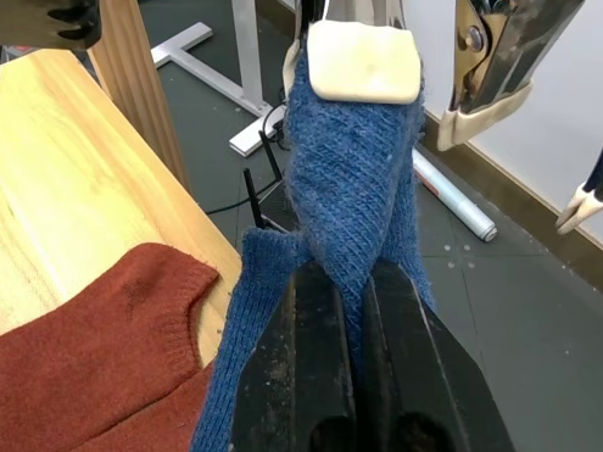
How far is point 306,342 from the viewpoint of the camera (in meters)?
0.07

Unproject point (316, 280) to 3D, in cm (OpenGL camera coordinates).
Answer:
(0.2, -0.9, -7.8)

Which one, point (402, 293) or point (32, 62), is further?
point (32, 62)

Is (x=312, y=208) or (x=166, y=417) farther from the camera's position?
(x=166, y=417)

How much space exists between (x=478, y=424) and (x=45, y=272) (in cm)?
30.0

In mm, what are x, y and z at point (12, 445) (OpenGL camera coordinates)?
(-143, -109, -237)

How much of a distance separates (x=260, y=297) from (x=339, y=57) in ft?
0.19

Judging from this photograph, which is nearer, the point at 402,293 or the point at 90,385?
the point at 402,293

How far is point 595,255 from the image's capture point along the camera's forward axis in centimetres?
97.6

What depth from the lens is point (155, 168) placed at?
13.66 inches

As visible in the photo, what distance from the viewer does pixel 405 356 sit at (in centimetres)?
6.6

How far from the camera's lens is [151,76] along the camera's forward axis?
439mm

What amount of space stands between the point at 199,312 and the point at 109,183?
0.12 m

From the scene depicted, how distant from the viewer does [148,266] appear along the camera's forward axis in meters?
0.29

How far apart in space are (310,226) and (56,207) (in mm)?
295

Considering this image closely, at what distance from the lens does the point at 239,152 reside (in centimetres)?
120.0

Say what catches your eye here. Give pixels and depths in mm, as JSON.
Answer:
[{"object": "blue sock", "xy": [355, 172], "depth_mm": 85}]

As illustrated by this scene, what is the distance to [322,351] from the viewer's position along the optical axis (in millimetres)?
67
